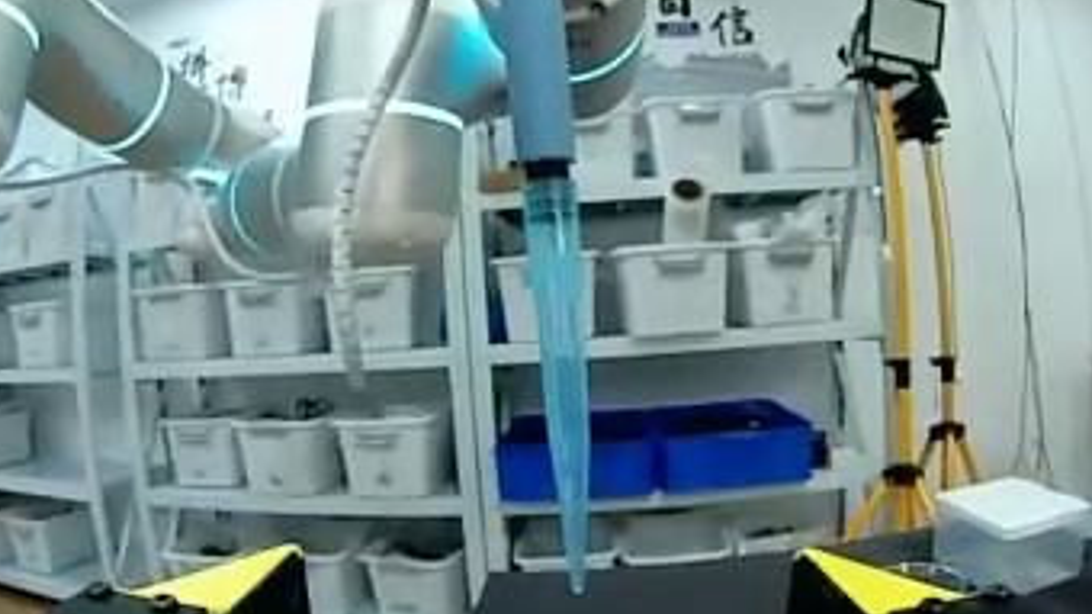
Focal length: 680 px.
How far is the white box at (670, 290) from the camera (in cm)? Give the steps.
Physical size ~ 26.6 cm
Endpoints: (621, 290), (724, 290)
Size in the image = 724 - 621 = 103 px
Depth = focal length * physical size / size in the image = 680 * 26.6 / 103 = 175.6 cm
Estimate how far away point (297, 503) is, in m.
1.861
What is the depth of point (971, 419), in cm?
219.7
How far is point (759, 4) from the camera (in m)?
2.285
